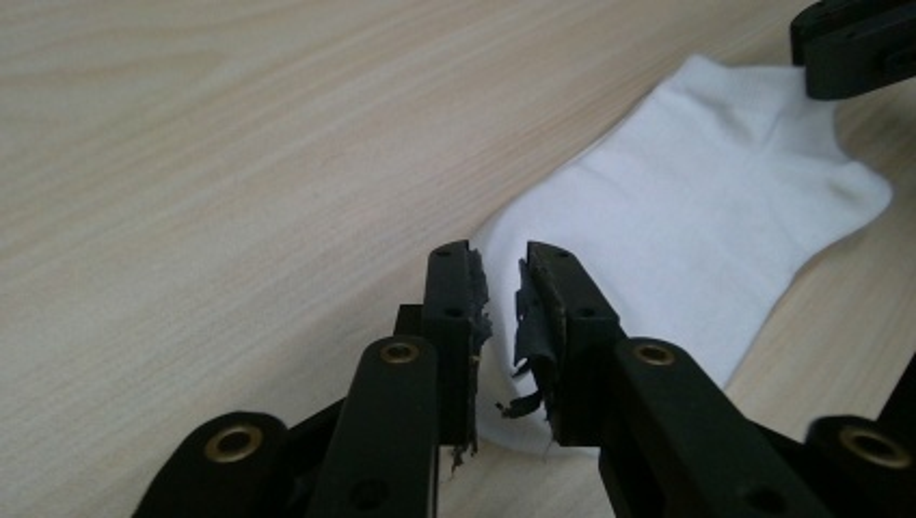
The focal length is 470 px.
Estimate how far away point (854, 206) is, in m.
0.183
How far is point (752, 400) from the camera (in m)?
0.149
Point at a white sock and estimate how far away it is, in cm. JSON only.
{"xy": [694, 208], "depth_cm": 17.2}
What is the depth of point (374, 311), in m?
0.138
